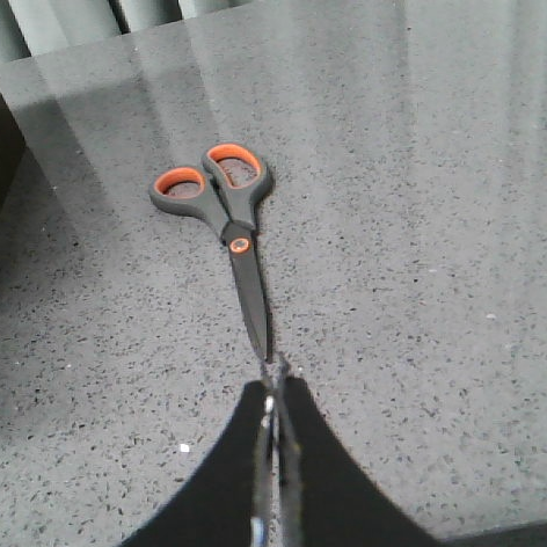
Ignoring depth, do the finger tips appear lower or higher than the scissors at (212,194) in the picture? The finger tips are lower in the picture.
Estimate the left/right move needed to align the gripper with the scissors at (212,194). 3.6 cm to the left.
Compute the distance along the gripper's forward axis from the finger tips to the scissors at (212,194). Close to 24.9 cm.
